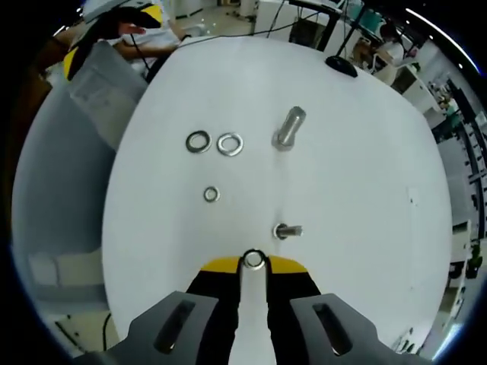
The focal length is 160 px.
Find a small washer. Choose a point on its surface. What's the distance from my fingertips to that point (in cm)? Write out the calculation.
Where the fingertips would meet: pixel (253, 259), depth ≈ 12.5 cm
Small washer: pixel (229, 152), depth ≈ 20.5 cm
Forward = object depth − fingertip depth = 20.5 − 12.5 = 8.0 cm
Right of the fingertips ≈ -2.9 cm
Down from the fingertips ≈ -10.5 cm
Total distance = √(forward² + right² + down²) = √(8.0² + (-2.9)² + (-10.5)²) = 13.5 cm
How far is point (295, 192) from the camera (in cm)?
20.0
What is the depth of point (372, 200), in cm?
21.0
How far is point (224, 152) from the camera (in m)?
0.205
